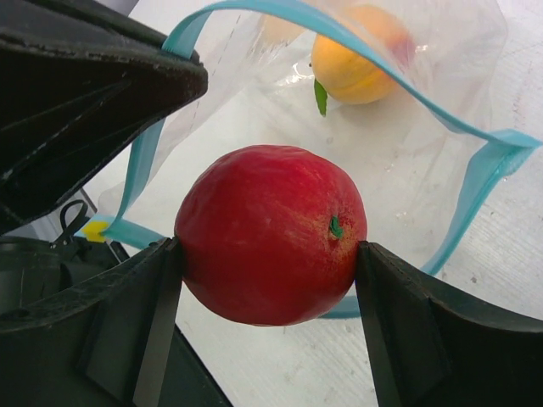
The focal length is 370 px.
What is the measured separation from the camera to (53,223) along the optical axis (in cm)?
46.6

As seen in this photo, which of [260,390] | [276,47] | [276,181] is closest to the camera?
[276,181]

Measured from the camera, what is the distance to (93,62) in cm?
9.5

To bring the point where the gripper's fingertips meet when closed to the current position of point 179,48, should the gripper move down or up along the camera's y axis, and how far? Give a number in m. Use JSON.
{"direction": "up", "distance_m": 0.070}

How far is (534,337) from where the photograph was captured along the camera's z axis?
0.163 feet

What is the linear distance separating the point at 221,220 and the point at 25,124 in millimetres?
63

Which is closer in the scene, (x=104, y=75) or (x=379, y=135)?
(x=104, y=75)

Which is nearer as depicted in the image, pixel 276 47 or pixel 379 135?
pixel 379 135

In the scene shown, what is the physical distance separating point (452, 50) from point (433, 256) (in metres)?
0.177

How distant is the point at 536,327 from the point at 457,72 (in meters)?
0.297

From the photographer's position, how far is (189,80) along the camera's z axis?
0.127m

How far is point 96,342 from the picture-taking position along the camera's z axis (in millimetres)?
79

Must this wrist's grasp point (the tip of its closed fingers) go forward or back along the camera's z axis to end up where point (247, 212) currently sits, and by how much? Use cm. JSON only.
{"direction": "back", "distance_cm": 2.4}

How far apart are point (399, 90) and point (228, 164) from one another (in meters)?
0.240

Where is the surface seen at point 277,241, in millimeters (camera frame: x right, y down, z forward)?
(2, 13, 123)

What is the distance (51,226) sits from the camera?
1.518 feet

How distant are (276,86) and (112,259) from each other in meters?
0.270

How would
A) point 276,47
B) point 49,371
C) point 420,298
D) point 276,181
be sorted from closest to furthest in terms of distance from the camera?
point 49,371, point 420,298, point 276,181, point 276,47

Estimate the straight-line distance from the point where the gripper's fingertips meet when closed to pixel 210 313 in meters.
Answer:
0.235

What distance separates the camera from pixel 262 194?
12.8cm

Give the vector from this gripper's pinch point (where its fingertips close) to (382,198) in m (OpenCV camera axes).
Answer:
(0.095, -0.022, 0.161)

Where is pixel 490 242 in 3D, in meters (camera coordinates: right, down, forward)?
(0.163, 0.029, 0.269)

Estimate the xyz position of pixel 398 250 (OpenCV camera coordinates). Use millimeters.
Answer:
(103, 38, 297)

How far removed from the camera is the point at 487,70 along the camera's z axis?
294 mm

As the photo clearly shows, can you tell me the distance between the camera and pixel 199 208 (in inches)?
5.26

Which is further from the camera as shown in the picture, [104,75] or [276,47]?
[276,47]

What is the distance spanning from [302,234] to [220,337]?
0.260 meters
